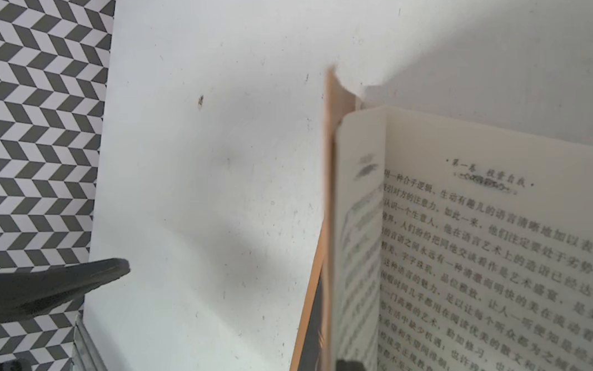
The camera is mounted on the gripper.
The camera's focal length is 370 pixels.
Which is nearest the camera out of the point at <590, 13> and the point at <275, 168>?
Pretty sure it's the point at <590, 13>.
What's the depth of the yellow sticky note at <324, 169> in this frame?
I can't answer that: there isn't a yellow sticky note in the photo.
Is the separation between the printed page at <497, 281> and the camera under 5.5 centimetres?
No
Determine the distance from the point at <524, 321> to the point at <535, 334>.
Straight line: 0.4 centimetres.
